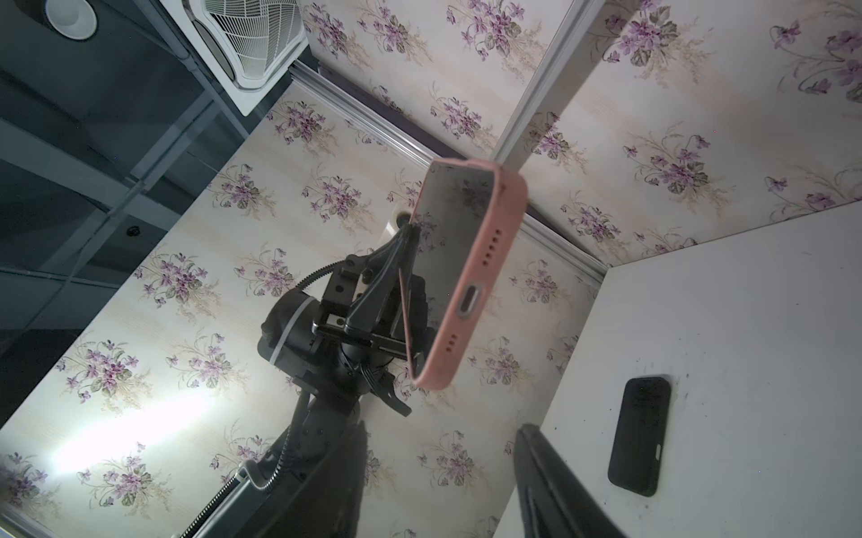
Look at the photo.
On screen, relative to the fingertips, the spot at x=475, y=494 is lower.
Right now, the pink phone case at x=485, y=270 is 0.052 meters from the gripper tips.
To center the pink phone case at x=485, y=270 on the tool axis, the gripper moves 0.015 meters to the right and 0.048 meters up.
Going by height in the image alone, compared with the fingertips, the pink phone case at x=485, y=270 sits higher.
